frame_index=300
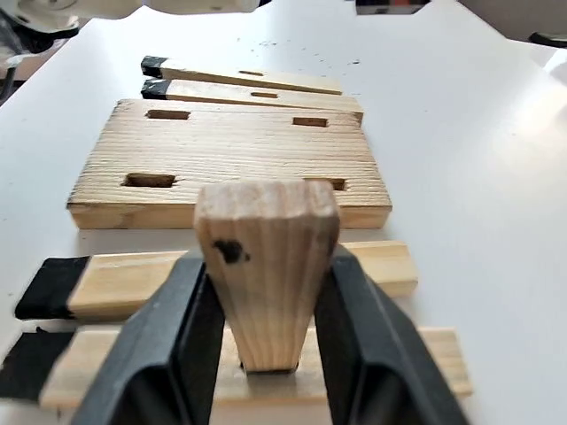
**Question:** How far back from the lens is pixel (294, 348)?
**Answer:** approximately 9.5cm

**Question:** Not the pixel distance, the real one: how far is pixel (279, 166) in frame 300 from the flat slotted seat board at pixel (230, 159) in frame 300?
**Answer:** approximately 3.6cm

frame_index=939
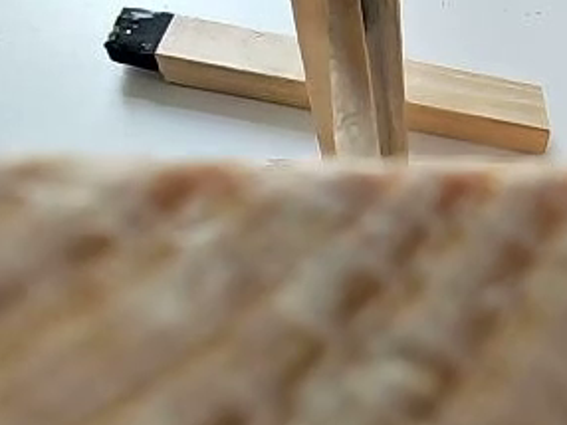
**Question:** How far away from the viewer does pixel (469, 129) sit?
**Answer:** approximately 27.9cm

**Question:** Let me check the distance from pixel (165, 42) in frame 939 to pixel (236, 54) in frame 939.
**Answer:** approximately 3.7cm

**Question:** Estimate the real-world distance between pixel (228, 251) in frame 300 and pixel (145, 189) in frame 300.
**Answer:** approximately 14.2cm

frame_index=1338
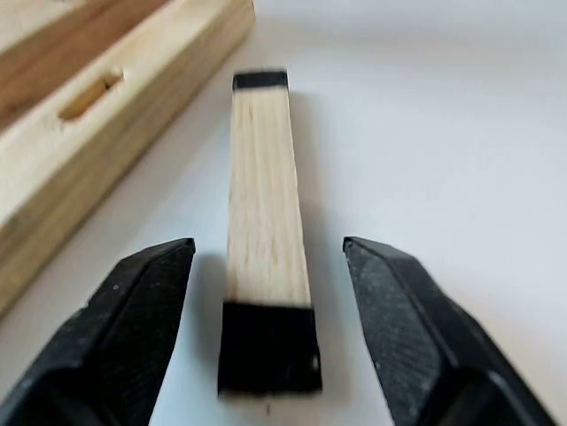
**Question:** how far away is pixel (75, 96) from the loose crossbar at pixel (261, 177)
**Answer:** approximately 8.6cm

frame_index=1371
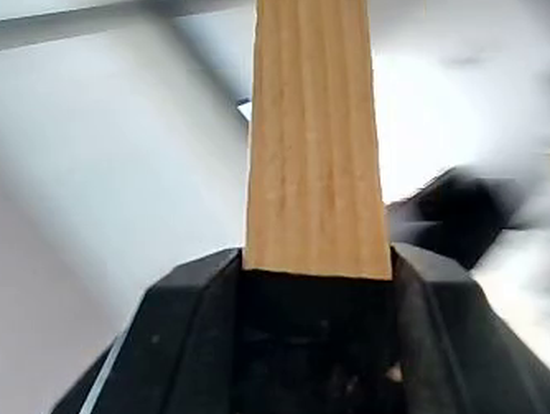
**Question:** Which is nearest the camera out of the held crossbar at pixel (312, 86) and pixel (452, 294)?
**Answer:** pixel (452, 294)

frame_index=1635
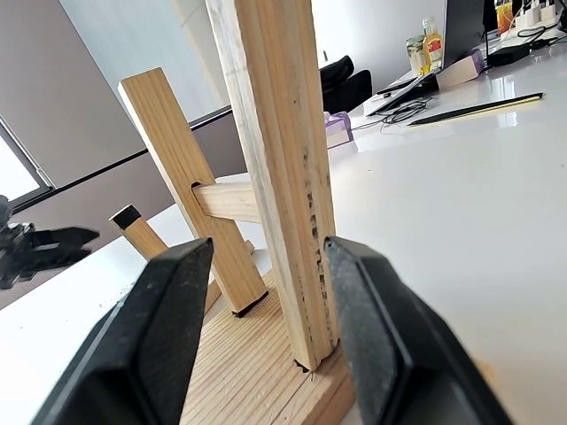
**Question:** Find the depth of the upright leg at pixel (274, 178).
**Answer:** approximately 11.3cm

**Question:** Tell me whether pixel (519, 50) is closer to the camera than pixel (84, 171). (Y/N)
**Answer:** Y

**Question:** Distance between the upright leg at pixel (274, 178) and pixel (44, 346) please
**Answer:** approximately 47.6cm

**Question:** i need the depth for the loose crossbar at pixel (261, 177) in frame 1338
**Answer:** approximately 10.2cm

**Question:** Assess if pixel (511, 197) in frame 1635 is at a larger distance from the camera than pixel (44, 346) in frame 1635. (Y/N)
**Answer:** N

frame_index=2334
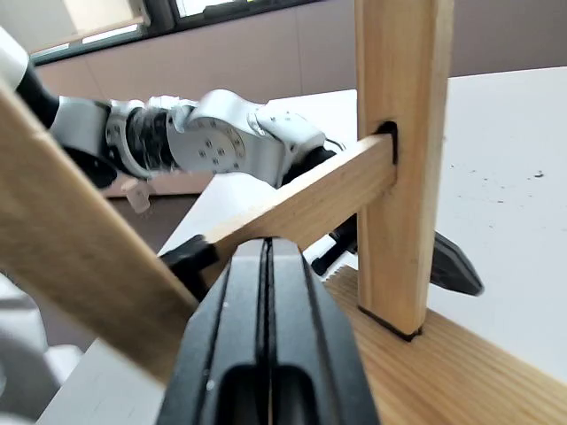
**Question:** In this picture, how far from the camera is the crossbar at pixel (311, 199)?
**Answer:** approximately 11.9cm

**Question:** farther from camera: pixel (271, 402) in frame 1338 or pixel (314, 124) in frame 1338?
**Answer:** pixel (314, 124) in frame 1338

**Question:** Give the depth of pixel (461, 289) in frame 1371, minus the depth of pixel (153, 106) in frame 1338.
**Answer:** -5.2cm

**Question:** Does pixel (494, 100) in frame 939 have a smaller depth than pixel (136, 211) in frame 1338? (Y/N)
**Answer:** N

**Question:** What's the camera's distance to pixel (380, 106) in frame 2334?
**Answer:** approximately 13.3cm

